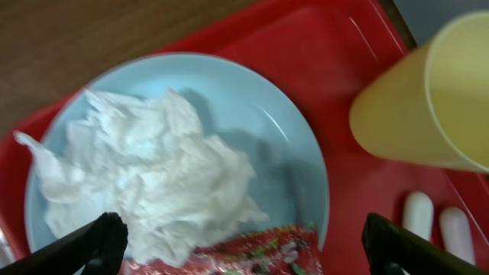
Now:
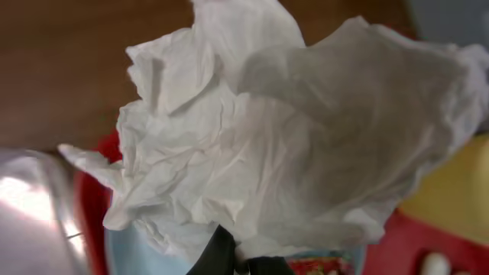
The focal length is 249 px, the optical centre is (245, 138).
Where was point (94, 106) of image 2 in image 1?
[21, 104]
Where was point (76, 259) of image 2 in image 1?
hidden
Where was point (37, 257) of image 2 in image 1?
out of view
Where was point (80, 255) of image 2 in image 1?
hidden
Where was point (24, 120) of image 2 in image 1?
out of view
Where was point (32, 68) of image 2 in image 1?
out of view
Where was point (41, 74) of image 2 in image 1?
out of view
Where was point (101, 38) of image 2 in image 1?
[15, 33]
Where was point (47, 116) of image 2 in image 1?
out of view
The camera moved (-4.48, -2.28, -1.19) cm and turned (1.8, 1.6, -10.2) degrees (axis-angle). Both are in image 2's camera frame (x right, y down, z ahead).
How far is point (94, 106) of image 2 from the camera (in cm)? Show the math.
Match in image 1: (21, 104)
Lens distortion: small
Without the rotation = (21, 104) rotated by (-1.8, -1.6, 10.2) degrees = (19, 71)
Shift in x = 19 - 94 = -75 px
Pixels from centre = 19 - 245 = -226 px
Depth = (focal length * move right - pixels from centre * move ahead) / shift = (249 * (-4.48) - (-226) * (-1.19)) / (-75) = (-1115.52 - 268.94) / (-75) = -1384.46 / (-75) = 18.5 cm
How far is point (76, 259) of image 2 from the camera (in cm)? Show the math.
Match in image 1: hidden, so can't triangulate
Estimated depth ≈ 16.1 cm
